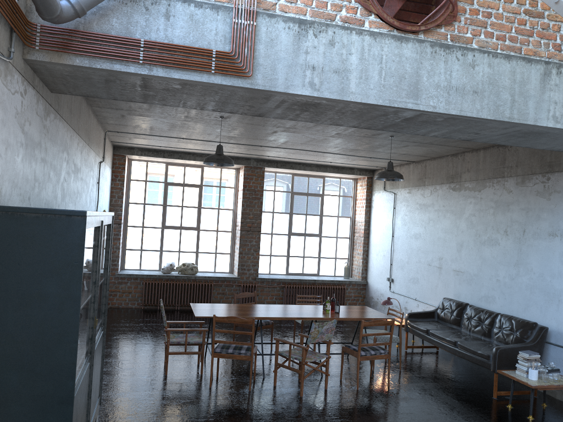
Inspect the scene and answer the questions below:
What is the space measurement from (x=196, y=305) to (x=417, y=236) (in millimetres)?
5579

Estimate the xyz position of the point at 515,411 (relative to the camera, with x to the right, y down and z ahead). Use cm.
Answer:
(308, 263, 641)

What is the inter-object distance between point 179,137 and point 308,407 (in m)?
6.00

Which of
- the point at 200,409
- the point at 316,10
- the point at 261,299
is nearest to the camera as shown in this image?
the point at 316,10

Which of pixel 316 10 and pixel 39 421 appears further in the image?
pixel 316 10

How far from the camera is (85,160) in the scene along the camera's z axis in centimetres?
731

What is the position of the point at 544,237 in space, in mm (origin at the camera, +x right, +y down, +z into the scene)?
(4007, 399, 7441)

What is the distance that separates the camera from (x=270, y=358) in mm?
8193

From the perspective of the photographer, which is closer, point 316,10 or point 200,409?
point 316,10

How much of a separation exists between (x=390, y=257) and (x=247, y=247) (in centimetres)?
363

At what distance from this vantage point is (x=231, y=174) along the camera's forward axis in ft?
43.6

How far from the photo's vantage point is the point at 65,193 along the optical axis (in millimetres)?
5873

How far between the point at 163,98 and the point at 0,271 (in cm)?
223

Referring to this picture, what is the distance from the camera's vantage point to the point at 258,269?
12.7 metres

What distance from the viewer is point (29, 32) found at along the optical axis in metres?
3.67

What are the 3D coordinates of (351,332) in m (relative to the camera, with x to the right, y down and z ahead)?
(1.53, 2.64, 10.63)

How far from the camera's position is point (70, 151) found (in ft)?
19.7

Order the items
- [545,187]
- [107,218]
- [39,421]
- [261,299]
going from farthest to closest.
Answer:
[261,299] > [545,187] > [107,218] > [39,421]

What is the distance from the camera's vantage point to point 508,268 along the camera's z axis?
26.7 feet

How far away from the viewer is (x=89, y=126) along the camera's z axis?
747cm

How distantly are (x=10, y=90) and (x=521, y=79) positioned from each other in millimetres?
4549

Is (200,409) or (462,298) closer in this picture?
(200,409)

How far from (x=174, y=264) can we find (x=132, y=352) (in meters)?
4.56
